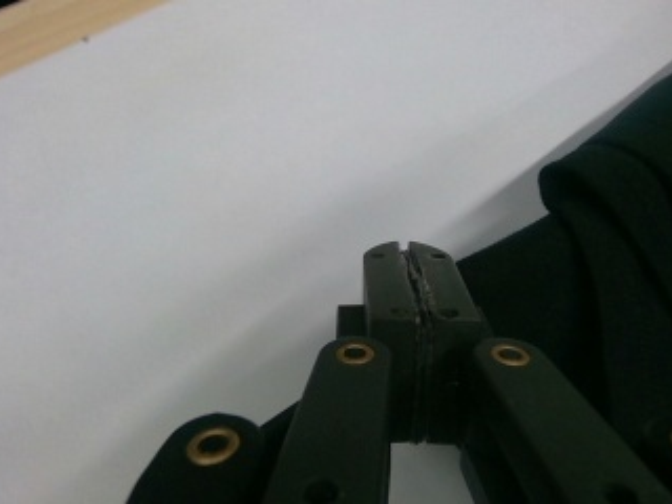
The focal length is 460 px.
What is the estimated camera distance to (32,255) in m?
0.193

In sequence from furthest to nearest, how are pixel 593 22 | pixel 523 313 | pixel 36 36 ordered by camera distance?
pixel 36 36
pixel 593 22
pixel 523 313

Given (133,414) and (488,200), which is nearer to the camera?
(133,414)

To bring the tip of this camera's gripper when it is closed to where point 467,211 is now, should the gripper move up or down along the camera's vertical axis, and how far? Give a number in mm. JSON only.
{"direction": "up", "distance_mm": 25}

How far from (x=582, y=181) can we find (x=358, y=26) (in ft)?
0.505

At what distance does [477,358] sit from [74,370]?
0.154 metres

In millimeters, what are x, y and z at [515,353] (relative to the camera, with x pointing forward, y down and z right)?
(73, 17, 29)

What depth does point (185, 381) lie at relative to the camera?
0.165m

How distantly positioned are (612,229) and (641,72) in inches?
4.69

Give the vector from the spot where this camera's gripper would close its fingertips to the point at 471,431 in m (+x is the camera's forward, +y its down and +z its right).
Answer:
(-0.037, 0.023, 0.007)

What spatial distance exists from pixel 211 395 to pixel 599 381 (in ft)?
0.422

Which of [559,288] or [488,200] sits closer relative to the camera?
[559,288]

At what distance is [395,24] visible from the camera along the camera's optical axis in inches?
9.82

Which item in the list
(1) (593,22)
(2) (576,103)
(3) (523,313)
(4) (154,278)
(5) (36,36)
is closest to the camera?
(3) (523,313)

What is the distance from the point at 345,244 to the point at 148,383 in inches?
3.49

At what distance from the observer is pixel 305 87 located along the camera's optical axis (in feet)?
0.753

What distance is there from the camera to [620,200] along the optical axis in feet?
0.517

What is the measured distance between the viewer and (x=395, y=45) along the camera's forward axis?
0.241 metres

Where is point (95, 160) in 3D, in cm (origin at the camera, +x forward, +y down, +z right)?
(21.5, -4.2, -11.0)

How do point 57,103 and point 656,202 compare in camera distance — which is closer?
point 656,202

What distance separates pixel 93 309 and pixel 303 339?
3.24 inches

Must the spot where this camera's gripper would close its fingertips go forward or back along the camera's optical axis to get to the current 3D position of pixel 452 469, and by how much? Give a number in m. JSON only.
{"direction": "forward", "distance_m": 0.032}

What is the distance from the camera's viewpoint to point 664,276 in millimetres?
150

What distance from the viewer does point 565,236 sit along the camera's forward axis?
0.520ft

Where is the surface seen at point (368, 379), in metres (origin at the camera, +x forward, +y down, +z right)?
(0.067, 0.019, 0.005)

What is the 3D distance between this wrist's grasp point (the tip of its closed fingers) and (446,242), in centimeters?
7.7

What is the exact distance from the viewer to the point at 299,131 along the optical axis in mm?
216
